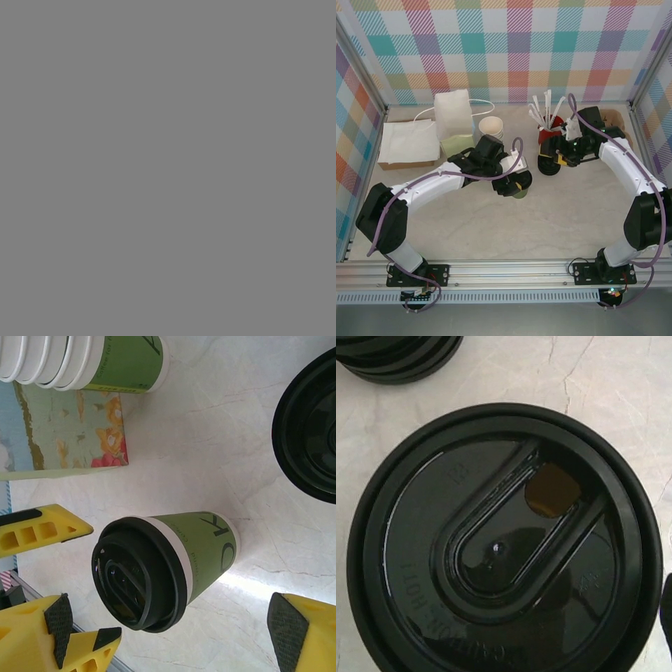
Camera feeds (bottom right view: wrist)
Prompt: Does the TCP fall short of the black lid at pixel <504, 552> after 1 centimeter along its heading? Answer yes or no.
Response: Yes

